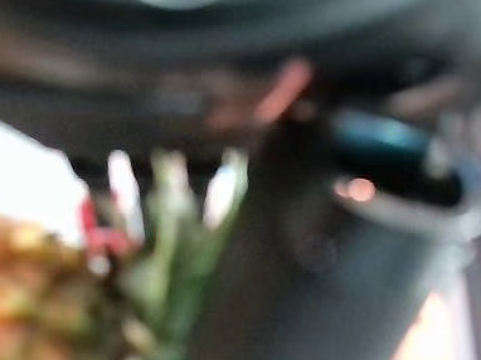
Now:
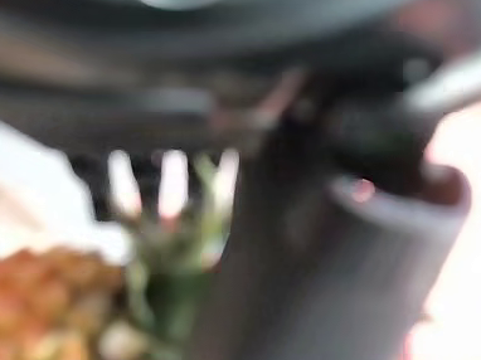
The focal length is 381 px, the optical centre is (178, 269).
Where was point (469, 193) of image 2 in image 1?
on the gripper
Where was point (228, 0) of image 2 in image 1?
on the gripper
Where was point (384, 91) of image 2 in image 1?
on the gripper
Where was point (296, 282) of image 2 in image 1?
on the gripper
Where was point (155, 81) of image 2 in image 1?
on the gripper
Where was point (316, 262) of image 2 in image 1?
on the gripper
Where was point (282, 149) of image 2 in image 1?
on the gripper
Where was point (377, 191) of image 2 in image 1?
on the gripper
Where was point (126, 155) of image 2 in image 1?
on the gripper
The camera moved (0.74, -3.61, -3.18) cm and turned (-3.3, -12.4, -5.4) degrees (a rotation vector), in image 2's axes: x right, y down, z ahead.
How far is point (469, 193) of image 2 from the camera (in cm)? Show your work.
Same point in image 1: it moves with the camera, so can't triangulate
Estimated depth ≈ 5.0 cm
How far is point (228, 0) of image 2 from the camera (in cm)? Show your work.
Same point in image 1: it moves with the camera, so can't triangulate
Estimated depth ≈ 4.1 cm
